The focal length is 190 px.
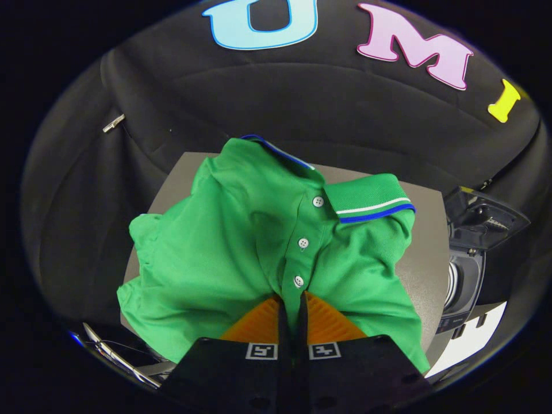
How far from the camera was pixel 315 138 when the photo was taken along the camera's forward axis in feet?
2.18

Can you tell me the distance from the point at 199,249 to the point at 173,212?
54 mm

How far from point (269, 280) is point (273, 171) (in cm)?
11.5

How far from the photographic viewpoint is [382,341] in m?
0.05

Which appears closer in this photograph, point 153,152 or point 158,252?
point 158,252

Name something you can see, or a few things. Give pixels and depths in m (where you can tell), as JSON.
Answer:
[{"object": "white sheet", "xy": [469, 342]}, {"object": "grey table", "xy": [429, 259], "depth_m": 0.145}, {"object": "green polo shirt", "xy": [245, 241], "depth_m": 0.153}, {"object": "small dark washing machine", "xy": [469, 259]}]

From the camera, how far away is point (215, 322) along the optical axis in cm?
11.3

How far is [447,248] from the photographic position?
0.15 meters

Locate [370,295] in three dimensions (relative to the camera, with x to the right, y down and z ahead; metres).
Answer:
(0.070, 0.077, 0.115)

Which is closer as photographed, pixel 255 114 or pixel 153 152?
pixel 255 114

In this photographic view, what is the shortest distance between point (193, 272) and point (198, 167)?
16.1 centimetres

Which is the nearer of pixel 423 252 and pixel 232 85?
pixel 423 252

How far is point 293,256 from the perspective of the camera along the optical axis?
0.468 ft

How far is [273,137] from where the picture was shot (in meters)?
0.70

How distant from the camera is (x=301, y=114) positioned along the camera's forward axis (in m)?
0.57

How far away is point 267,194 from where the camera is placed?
0.563 feet

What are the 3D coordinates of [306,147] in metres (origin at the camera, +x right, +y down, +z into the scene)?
(0.116, -0.275, 0.716)

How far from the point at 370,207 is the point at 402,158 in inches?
27.59
